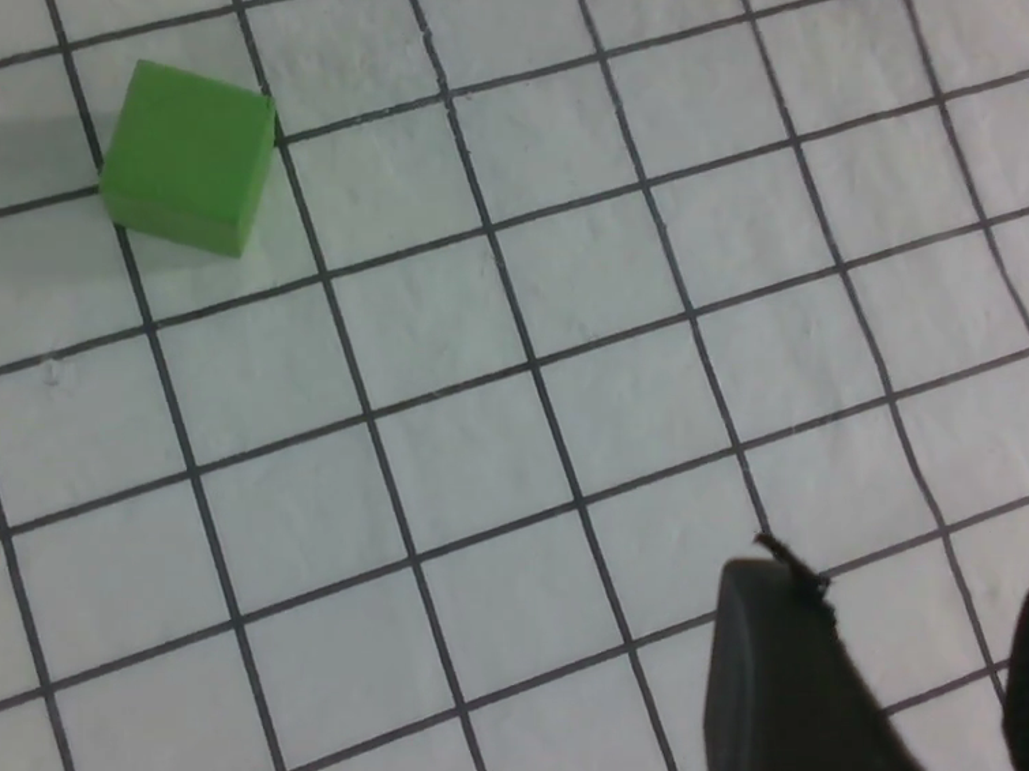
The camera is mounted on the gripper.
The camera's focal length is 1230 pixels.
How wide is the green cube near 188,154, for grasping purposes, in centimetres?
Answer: Looks like 3.9 centimetres.
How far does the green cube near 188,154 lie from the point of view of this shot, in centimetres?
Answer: I'd estimate 30.6 centimetres.
